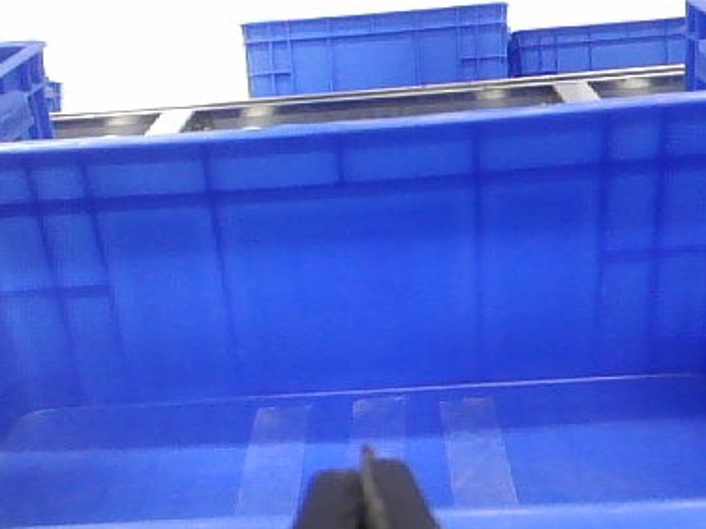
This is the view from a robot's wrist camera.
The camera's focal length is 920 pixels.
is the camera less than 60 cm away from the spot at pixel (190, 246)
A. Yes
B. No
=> A
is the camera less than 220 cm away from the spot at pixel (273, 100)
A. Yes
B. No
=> A
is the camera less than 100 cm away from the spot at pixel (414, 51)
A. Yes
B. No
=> B
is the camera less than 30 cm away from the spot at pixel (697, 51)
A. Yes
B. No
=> B
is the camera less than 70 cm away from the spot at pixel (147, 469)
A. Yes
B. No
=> A
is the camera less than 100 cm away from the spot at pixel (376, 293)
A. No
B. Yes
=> B
